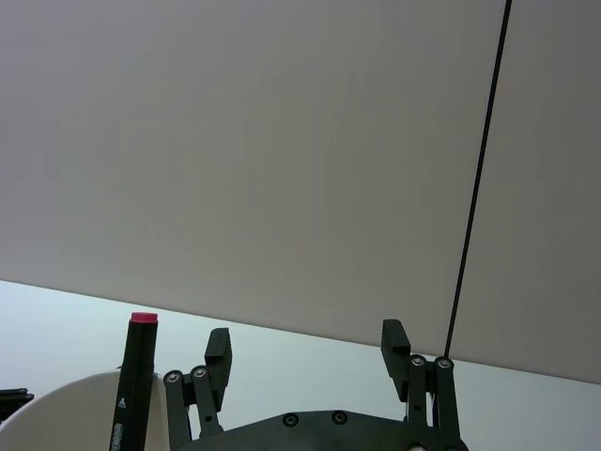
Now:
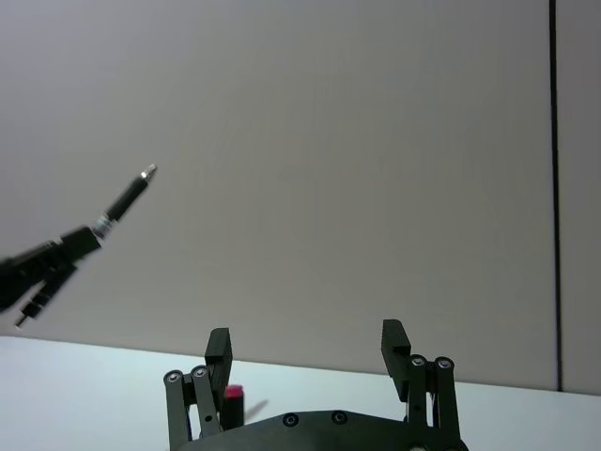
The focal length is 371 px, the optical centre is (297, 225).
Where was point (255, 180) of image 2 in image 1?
[198, 116]
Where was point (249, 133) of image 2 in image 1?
[198, 63]
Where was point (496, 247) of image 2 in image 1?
[423, 219]
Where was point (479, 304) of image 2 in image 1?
[398, 272]
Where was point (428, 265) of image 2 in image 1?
[359, 229]
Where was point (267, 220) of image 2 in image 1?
[204, 161]
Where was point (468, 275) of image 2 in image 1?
[393, 243]
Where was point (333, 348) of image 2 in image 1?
[254, 301]
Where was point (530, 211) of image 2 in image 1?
[459, 190]
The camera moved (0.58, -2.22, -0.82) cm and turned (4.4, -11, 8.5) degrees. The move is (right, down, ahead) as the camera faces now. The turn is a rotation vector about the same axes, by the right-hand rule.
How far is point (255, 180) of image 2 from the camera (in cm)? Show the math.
In image 1: (198, 116)
Lens distortion: small
Corrected for the turn = (198, 116) rotated by (-4.4, 11, -8.5) degrees = (260, 159)
Parallax in y = 159 − 180 = -21 px
Pixels from centre = 159 − 225 = -66 px
Depth = (focal length × move down − pixels from centre × move ahead) / parallax = (371 × (-2.22) − (-66) × (-0.82)) / (-21) = (-823.62 − 54.12) / (-21) = -877.74 / (-21) = 41.8 cm
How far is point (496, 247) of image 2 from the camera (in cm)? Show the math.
In image 1: (423, 219)
Lens distortion: small
Corrected for the turn = (423, 219) rotated by (-4.4, 11, -8.5) degrees = (508, 222)
Parallax in y = 222 − 247 = -25 px
Pixels from centre = 222 − 225 = -3 px
Depth = (focal length × move down − pixels from centre × move ahead) / parallax = (371 × (-2.22) − (-3) × (-0.82)) / (-25) = (-823.62 − 2.46) / (-25) = -826.08 / (-25) = 33.0 cm
